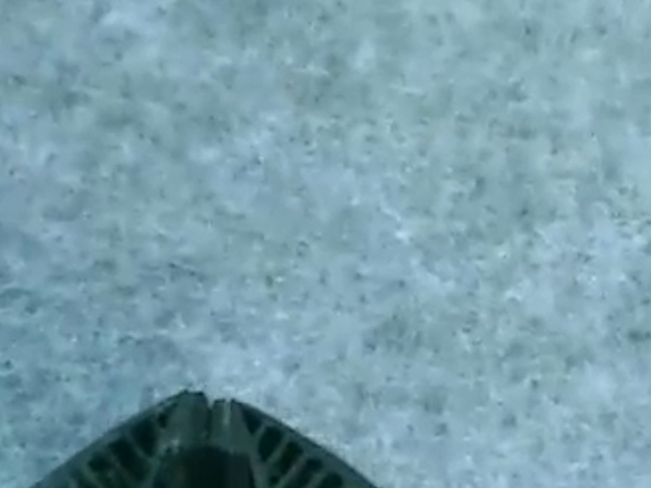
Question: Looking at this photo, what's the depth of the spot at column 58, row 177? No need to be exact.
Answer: Somewhere near 15 cm.

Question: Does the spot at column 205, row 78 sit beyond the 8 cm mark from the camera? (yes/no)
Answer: yes

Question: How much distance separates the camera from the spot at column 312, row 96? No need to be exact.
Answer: Depth: 15 cm.

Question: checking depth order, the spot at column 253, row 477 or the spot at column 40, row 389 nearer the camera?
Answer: Pretty sure it's the spot at column 253, row 477.

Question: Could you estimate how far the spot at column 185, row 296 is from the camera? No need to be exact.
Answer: About 15 cm.

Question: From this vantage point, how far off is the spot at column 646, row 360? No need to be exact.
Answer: About 15 cm.

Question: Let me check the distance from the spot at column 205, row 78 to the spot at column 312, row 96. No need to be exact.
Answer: Approximately 2 cm.

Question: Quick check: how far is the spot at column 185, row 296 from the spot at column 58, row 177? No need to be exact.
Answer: Approximately 3 cm.

